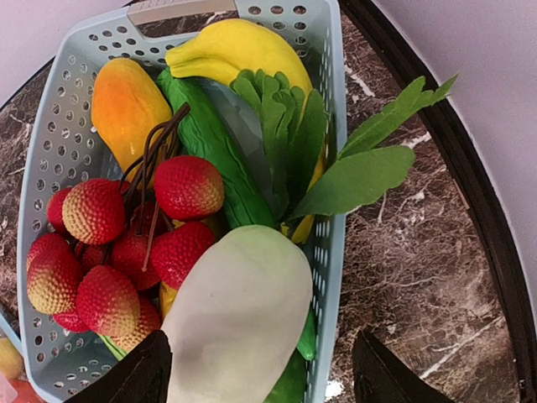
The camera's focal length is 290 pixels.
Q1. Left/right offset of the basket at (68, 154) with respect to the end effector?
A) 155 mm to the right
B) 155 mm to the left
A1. B

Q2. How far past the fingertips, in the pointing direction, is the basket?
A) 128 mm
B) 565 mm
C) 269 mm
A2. A

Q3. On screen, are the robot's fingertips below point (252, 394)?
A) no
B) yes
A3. A

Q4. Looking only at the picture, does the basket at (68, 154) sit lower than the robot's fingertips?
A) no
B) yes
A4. A

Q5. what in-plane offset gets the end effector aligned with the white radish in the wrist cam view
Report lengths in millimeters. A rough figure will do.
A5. 10 mm to the left and 2 mm up.

